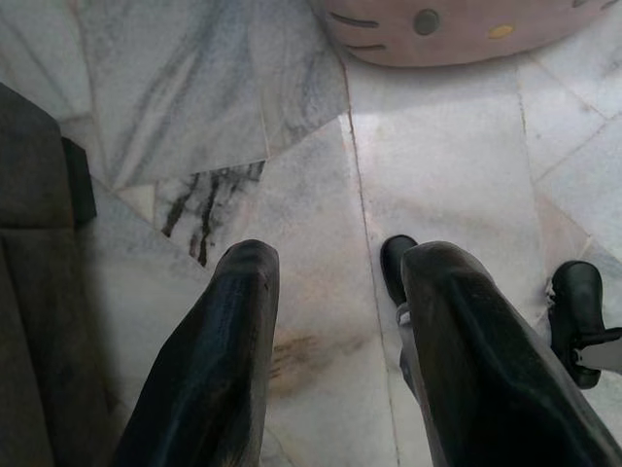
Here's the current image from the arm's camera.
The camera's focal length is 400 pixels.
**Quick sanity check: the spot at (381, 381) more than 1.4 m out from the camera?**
nope

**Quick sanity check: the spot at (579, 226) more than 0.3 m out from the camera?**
yep

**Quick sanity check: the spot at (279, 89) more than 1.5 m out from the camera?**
nope

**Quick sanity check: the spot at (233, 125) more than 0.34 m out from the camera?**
yep

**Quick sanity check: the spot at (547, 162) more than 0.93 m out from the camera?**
nope

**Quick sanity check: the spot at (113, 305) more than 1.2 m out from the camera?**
nope

